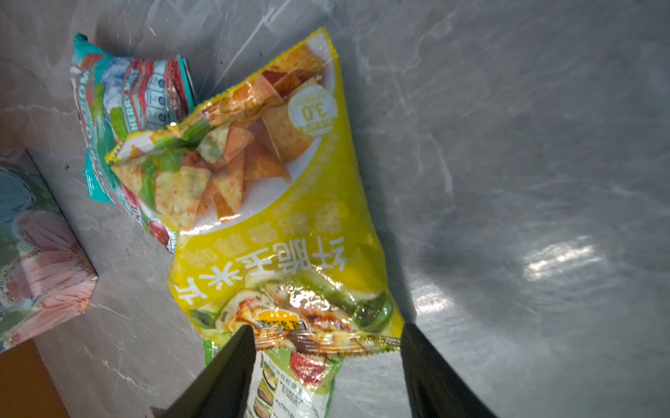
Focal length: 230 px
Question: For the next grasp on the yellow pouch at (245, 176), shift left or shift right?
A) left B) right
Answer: A

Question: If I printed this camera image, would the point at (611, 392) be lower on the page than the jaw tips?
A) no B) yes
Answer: B

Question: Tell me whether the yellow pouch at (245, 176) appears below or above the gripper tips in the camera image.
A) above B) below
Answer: A

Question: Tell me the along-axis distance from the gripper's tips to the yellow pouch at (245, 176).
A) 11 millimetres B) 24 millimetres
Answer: B

